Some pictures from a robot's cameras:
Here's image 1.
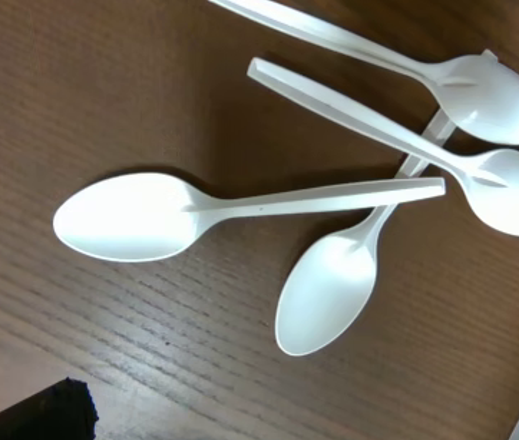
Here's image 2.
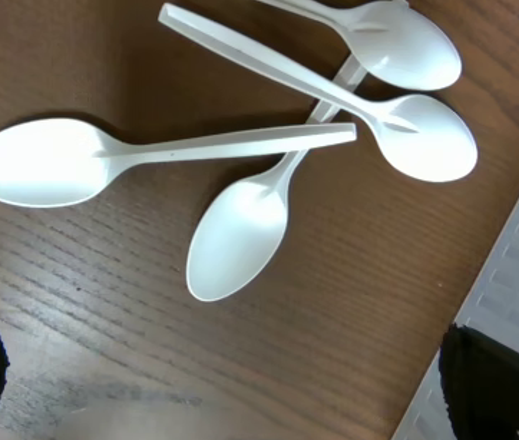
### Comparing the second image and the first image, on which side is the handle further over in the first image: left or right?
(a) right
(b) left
a

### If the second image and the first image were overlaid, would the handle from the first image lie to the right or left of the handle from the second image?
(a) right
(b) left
a

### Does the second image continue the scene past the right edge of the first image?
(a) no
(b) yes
b

